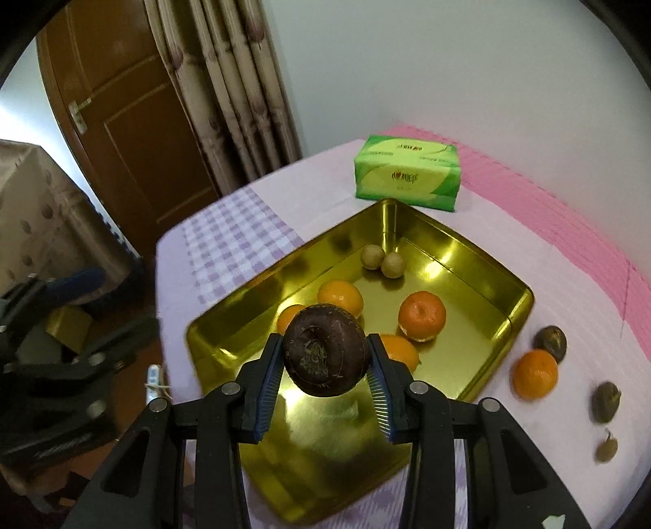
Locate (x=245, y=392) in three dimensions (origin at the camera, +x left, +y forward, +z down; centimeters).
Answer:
(2.7, 7.6, 4.0)

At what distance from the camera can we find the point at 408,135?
0.472 metres

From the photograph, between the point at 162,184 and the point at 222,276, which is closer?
the point at 222,276

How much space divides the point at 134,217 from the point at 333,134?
3.367 feet

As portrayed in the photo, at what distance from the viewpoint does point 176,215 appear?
1090 mm

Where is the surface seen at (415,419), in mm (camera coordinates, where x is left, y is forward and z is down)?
(-29, 67, 45)

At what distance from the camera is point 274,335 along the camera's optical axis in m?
0.113

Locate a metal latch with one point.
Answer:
[78, 115]

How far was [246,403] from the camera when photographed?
2.80 inches

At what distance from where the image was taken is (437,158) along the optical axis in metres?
0.263

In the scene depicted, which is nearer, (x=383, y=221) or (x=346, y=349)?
(x=346, y=349)

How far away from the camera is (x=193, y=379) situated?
0.221m

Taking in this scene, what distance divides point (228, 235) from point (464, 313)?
1.012 ft

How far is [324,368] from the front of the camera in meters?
0.098

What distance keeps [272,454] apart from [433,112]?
598 millimetres

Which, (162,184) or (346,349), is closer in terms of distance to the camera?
(346,349)

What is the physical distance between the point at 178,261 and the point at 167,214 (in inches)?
38.64

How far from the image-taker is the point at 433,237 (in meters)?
0.225
